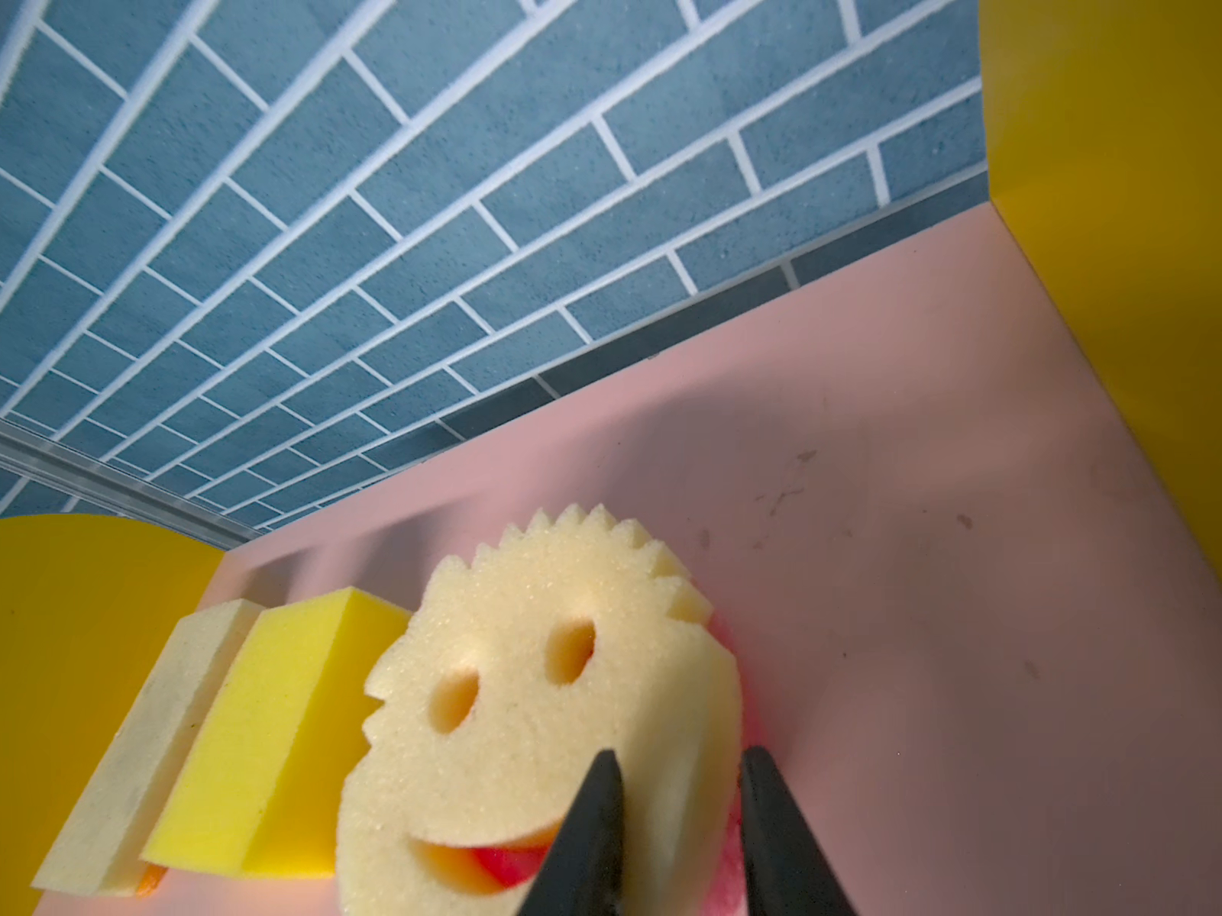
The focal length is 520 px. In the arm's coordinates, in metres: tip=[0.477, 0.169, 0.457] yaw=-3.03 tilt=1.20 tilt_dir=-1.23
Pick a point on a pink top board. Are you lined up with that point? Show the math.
Pink top board: pixel (1036, 730)
Where the gripper would land if lowered straight down: (668, 774)
Error right in the picture ≈ 0.062 m
Error up in the picture ≈ 0.007 m
Picture right, in the arm's axes = (cos(yaw), sin(yaw)) = (cos(-3.03), sin(-3.03)) = (-0.994, -0.111)
Picture up, in the arm's axes = (-sin(yaw), cos(yaw)) = (0.111, -0.994)
Move = error right × picture right + error up × picture up = 0.062 × (-0.994, -0.111) + 0.007 × (0.111, -0.994) = (-0.061, -0.014) m
Goal = tip + move = (0.477, 0.169) + (-0.061, -0.014) = (0.416, 0.155) m
Length of the move = √((-0.061)² + (-0.014)²) = 0.063 m
Lined up (within 0.02 m)? 0.063 ≥ 0.02, so no
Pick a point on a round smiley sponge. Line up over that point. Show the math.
Round smiley sponge: pixel (557, 656)
Where the gripper would land if lowered straight down: (668, 774)
Error right in the picture ≈ -0.027 m
Error up in the picture ≈ 0.025 m
Picture right, in the arm's axes = (cos(yaw), sin(yaw)) = (cos(-3.03), sin(-3.03)) = (-0.994, -0.111)
Picture up, in the arm's axes = (-sin(yaw), cos(yaw)) = (0.111, -0.994)
Move = error right × picture right + error up × picture up = -0.027 × (-0.994, -0.111) + 0.025 × (0.111, -0.994) = (0.030, -0.022) m
Goal = tip + move = (0.477, 0.169) + (0.030, -0.022) = (0.507, 0.147) m
Length of the move = √(0.030² + (-0.022)²) = 0.037 m
Lined up to begin with (within 0.02 m)? 0.037 ≥ 0.02, so no
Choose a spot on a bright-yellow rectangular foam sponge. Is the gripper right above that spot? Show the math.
Bright-yellow rectangular foam sponge: pixel (246, 822)
Where the gripper would land if lowered straight down: (668, 774)
Error right in the picture ≈ -0.160 m
Error up in the picture ≈ 0.004 m
Picture right, in the arm's axes = (cos(yaw), sin(yaw)) = (cos(-3.03), sin(-3.03)) = (-0.994, -0.111)
Picture up, in the arm's axes = (-sin(yaw), cos(yaw)) = (0.111, -0.994)
Move = error right × picture right + error up × picture up = -0.160 × (-0.994, -0.111) + 0.004 × (0.111, -0.994) = (0.159, 0.014) m
Goal = tip + move = (0.477, 0.169) + (0.159, 0.014) = (0.636, 0.183) m
Length of the move = √(0.159² + 0.014²) = 0.160 m
Lined up (within 0.02 m)? 0.160 ≥ 0.02, so no
